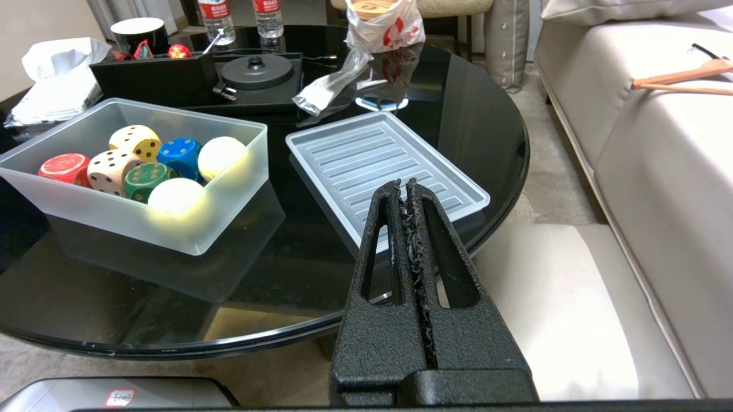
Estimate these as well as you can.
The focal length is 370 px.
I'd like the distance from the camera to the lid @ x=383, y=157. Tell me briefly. The lid @ x=383, y=157 lies at roughly 54 centimetres from the camera.
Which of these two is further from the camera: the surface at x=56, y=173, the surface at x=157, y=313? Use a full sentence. Of the pair the surface at x=56, y=173 and the surface at x=157, y=313, the one farther out is the surface at x=56, y=173.
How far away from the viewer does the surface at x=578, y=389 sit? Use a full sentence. In this image, the depth of the surface at x=578, y=389 is roughly 61 centimetres.
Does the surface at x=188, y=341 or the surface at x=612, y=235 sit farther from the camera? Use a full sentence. Out of the surface at x=188, y=341 and the surface at x=612, y=235, the one further from the camera is the surface at x=612, y=235.
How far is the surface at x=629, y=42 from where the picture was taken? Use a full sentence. In camera coordinates, the surface at x=629, y=42 has a depth of 91 centimetres.
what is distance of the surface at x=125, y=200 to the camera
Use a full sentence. The surface at x=125, y=200 appears at a camera distance of 36 centimetres.
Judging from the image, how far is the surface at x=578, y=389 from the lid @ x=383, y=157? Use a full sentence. The straight-line distance between the surface at x=578, y=389 and the lid @ x=383, y=157 is 50 centimetres.
